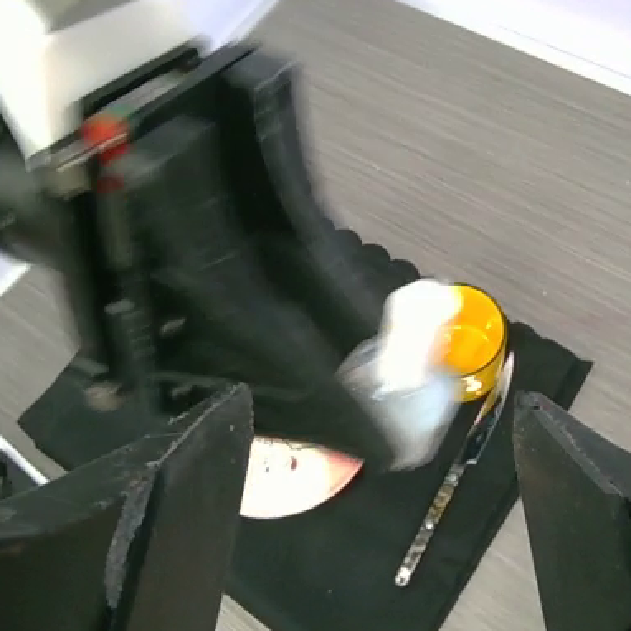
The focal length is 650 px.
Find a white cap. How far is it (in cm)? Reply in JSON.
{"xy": [423, 308], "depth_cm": 17.3}
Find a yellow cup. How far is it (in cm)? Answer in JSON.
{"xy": [474, 354], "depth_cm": 58.0}
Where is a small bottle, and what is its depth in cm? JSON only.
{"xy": [393, 374], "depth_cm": 18.7}
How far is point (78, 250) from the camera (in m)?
0.165
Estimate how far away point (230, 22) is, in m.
0.869
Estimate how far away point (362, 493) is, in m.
0.589
